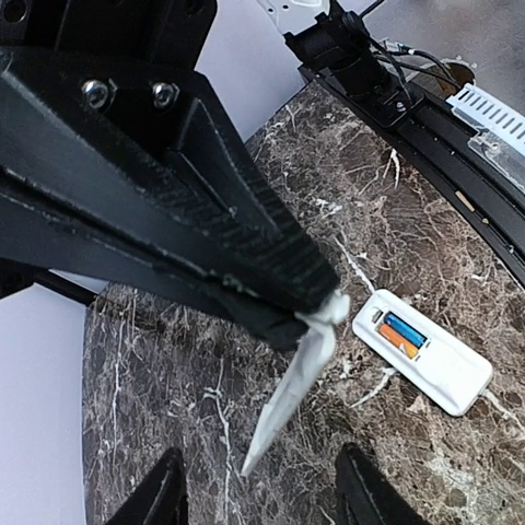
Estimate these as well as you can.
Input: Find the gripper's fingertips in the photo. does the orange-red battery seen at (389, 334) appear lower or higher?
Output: Higher
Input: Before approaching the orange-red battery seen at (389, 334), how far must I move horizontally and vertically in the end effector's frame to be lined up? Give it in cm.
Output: 11.1 right and 8.8 down
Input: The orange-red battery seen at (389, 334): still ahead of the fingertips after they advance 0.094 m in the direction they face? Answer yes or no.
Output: Yes
